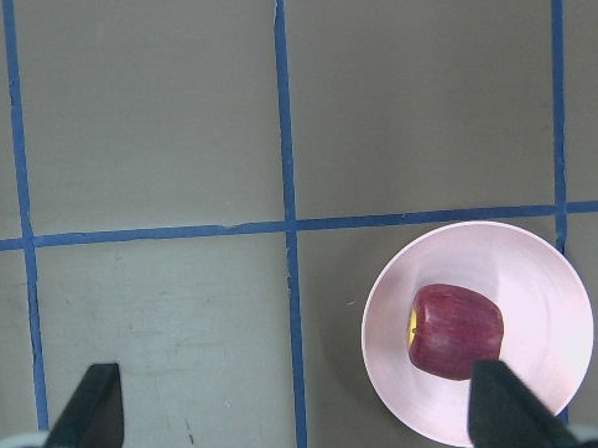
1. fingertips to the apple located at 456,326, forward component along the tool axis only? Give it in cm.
28.0 centimeters ahead.
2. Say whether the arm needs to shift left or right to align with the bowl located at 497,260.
Right, that's it.
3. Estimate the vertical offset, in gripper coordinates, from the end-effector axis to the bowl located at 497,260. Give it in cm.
Shift 5.5 centimeters down.
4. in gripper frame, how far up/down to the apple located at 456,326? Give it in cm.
Go 8.9 centimeters down.
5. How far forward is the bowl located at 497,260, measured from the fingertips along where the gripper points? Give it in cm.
That'd be 35.4 centimeters.
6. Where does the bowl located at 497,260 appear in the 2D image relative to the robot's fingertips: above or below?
The bowl located at 497,260 appears above the robot's fingertips in the 2D image.
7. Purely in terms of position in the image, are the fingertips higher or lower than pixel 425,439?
In the image, the fingertips appear higher than pixel 425,439.
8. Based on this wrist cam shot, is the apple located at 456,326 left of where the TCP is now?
No
